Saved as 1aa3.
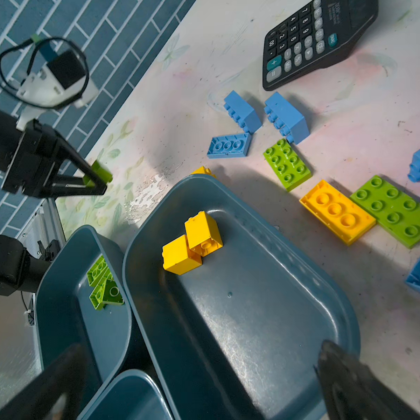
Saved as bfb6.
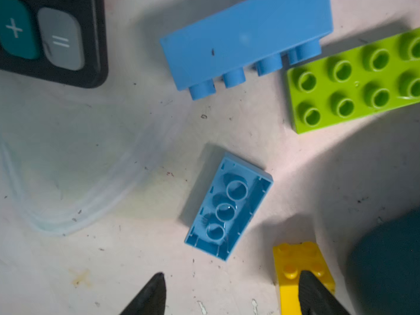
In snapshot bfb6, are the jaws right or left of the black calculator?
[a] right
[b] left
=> a
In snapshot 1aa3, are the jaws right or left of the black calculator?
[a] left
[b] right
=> a
